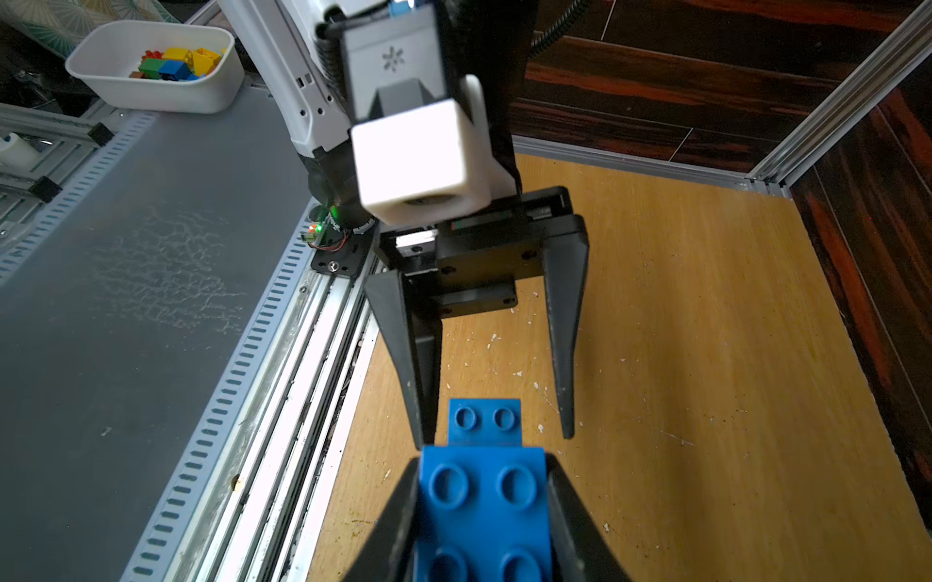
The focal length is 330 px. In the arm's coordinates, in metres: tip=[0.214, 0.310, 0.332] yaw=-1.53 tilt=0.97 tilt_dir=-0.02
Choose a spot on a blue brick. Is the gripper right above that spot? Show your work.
Blue brick: at (483, 419)
Where the gripper would land: (474, 474)
Error right in the image ≈ 0.003 m
Error up in the image ≈ 0.014 m
Image right, in the arm's axes = (cos(yaw), sin(yaw)) = (cos(-1.53), sin(-1.53)) = (0.041, -0.999)
Image up, in the arm's axes = (-sin(yaw), cos(yaw)) = (0.999, 0.041)
Move = error right × image right + error up × image up = 0.003 × (0.041, -0.999) + 0.014 × (0.999, 0.041) = (0.014, -0.002) m
New position = tip + move = (0.214, 0.310) + (0.014, -0.002) = (0.228, 0.308) m
Length of the move = √(0.014² + (-0.002)²) = 0.014 m
Lined up (within 0.02 m)? 0.014 < 0.02, so yes
